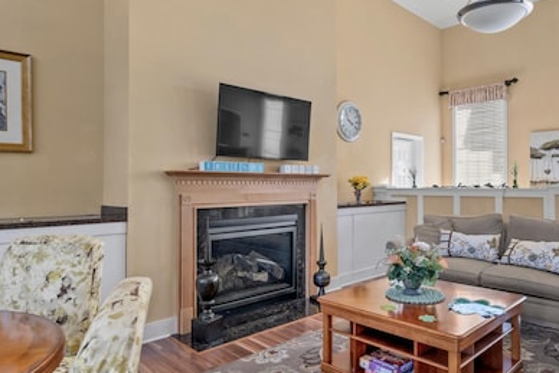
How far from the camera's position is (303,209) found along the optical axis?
4300mm

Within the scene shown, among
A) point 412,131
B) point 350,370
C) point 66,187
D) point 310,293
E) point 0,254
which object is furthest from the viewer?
point 412,131

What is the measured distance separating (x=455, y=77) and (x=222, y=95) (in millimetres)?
5068

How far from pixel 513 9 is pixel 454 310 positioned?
2.38m

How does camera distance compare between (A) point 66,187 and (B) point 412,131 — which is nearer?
(A) point 66,187

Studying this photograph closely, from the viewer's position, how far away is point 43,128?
11.4 feet

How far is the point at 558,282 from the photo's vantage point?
3.01 m

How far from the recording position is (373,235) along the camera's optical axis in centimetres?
524

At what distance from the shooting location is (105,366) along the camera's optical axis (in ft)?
3.00

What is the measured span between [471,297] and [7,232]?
3104 millimetres

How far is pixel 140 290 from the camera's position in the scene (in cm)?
107

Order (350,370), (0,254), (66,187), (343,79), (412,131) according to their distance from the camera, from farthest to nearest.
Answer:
(412,131)
(343,79)
(66,187)
(0,254)
(350,370)

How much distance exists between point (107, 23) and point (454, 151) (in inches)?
225

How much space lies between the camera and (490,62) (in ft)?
20.9

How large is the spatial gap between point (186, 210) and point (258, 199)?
2.35 feet

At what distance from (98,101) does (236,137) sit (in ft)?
3.91

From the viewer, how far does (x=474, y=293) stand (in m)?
2.63

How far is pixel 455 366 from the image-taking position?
1873 millimetres

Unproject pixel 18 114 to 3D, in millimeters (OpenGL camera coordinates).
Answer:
(-1956, 552, -3344)

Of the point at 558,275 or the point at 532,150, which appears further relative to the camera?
the point at 532,150

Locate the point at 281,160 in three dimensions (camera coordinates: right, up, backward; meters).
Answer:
(0.05, 0.27, -4.19)

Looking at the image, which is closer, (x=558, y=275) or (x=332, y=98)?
(x=558, y=275)

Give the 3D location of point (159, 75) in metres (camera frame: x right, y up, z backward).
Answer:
(-0.95, 0.91, -3.42)
